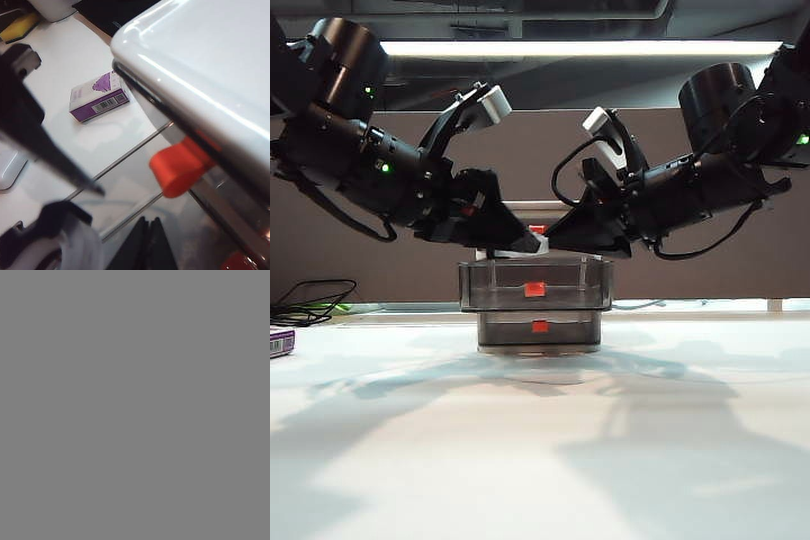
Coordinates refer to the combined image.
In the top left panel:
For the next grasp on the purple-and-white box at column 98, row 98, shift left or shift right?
left
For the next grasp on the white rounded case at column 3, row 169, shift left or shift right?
left
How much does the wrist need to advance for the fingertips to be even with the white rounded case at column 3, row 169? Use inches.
7.8
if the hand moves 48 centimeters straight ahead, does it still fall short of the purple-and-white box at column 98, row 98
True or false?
false
